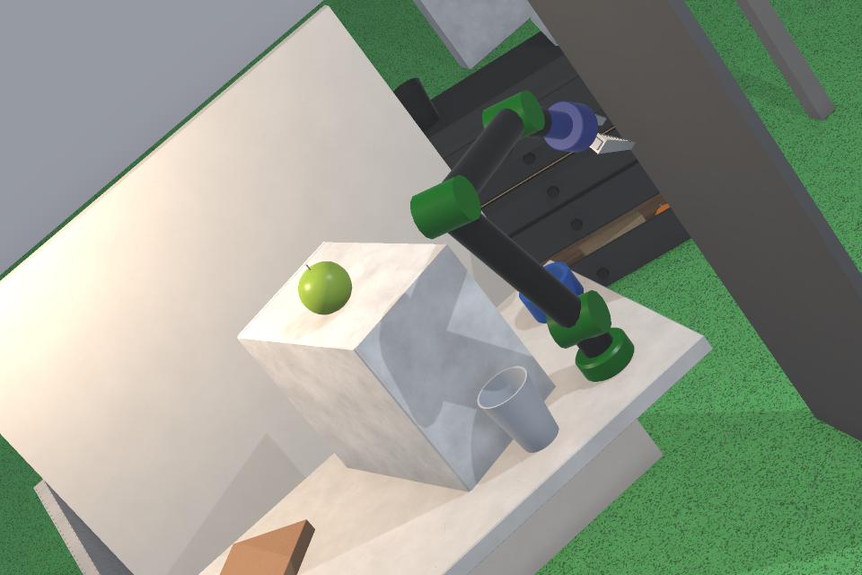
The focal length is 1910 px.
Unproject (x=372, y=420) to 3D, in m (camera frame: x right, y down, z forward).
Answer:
(-0.087, 0.197, 2.838)

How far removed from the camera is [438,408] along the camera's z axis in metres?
2.761

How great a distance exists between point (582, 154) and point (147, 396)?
4.460 ft

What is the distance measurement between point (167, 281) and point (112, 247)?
11.4cm

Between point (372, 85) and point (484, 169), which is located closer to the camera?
point (484, 169)

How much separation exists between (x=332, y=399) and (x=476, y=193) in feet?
1.514

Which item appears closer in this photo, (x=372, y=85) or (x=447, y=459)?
(x=447, y=459)

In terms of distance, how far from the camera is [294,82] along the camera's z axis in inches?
128.04

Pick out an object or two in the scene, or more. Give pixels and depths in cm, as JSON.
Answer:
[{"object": "cup", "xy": [519, 409], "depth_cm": 272.5}]

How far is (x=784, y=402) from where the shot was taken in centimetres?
359.7

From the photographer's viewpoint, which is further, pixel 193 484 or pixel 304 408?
pixel 193 484

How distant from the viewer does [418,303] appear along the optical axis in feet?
8.976

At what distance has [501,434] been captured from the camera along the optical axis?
2.827m

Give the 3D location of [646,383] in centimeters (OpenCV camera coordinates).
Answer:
(30.9, 13.7, 274.0)

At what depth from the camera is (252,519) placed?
3.408 metres

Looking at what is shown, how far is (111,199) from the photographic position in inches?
125.19

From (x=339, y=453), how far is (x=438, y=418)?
0.335 metres

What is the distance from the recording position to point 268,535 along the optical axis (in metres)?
3.009
